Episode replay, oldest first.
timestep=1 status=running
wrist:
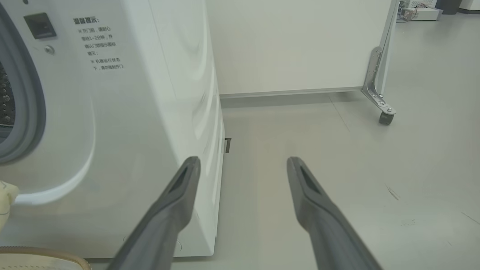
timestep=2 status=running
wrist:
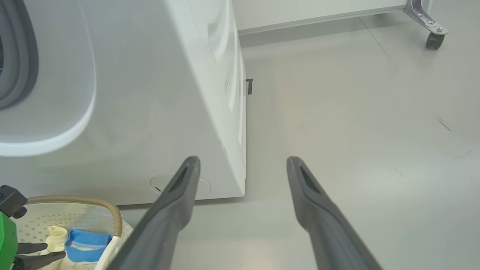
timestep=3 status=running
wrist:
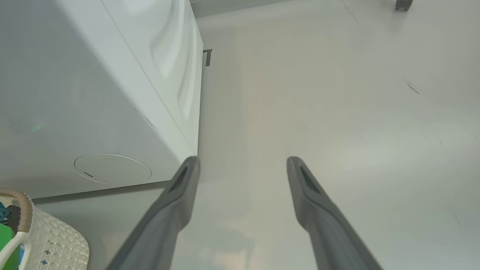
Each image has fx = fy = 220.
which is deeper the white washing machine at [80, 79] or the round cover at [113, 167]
The round cover
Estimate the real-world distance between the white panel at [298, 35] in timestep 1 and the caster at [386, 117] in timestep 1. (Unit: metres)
0.443 m
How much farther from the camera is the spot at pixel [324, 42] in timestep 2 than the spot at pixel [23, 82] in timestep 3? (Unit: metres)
0.665 m
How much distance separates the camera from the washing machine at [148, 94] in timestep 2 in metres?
0.261 m
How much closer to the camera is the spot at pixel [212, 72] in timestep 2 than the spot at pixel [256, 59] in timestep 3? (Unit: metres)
0.345 m
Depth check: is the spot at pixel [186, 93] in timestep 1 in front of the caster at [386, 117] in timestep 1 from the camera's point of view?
Yes
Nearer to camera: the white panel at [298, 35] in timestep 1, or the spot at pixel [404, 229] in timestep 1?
The spot at pixel [404, 229] in timestep 1
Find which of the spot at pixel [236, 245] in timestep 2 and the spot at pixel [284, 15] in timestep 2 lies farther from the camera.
The spot at pixel [284, 15] in timestep 2
